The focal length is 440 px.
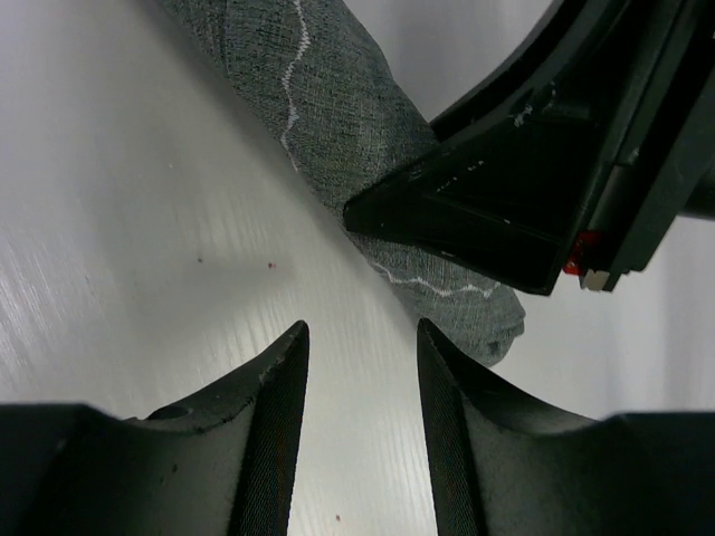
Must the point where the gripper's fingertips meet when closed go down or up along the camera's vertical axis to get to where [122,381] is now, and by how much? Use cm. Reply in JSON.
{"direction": "down", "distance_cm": 2.3}

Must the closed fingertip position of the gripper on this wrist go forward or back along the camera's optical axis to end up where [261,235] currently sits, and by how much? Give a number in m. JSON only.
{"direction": "forward", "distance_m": 0.033}

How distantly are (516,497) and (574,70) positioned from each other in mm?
109

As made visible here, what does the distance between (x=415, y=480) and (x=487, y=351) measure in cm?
10.5

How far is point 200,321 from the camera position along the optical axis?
0.17 m

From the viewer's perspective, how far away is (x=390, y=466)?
0.24 metres

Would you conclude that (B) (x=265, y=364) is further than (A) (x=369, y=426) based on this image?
No

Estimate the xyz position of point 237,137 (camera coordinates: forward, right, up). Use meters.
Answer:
(0.171, -0.049, 0.052)

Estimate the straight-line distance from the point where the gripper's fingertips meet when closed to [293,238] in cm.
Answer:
6.0

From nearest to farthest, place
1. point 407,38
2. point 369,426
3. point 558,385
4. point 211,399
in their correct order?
point 211,399 → point 407,38 → point 369,426 → point 558,385

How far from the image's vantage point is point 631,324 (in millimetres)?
383

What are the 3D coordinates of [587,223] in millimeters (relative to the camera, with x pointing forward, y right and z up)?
(136, 70, 14)

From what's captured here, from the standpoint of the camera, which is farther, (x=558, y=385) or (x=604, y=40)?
(x=558, y=385)

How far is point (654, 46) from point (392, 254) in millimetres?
105

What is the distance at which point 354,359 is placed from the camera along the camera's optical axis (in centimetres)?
21.9

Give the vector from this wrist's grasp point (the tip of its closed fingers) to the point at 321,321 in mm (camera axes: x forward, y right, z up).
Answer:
(55, -18, -5)

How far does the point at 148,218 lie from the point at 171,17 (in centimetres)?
7.1

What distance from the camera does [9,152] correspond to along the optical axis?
133 millimetres

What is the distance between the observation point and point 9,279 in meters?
0.14

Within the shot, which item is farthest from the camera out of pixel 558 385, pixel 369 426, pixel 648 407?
pixel 648 407

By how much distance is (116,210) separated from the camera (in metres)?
0.15

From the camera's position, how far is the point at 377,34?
199 millimetres

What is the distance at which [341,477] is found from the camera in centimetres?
22.5

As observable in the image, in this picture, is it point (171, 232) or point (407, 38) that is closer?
point (171, 232)

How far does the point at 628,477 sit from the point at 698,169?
0.377ft

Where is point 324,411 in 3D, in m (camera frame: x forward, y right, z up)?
(0.213, -0.019, -0.069)
